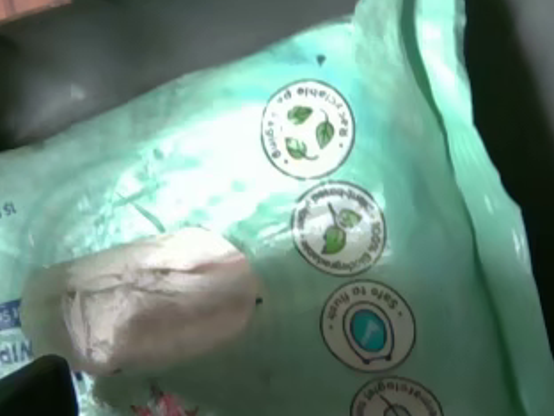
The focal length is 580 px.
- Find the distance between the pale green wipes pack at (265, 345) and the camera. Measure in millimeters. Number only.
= 92
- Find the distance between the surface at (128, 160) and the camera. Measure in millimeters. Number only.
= 97
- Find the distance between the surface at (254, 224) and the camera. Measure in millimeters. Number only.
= 89
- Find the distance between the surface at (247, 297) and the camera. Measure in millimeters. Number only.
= 92
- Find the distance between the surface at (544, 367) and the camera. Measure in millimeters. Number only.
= 82
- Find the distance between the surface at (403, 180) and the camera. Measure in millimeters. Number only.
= 82
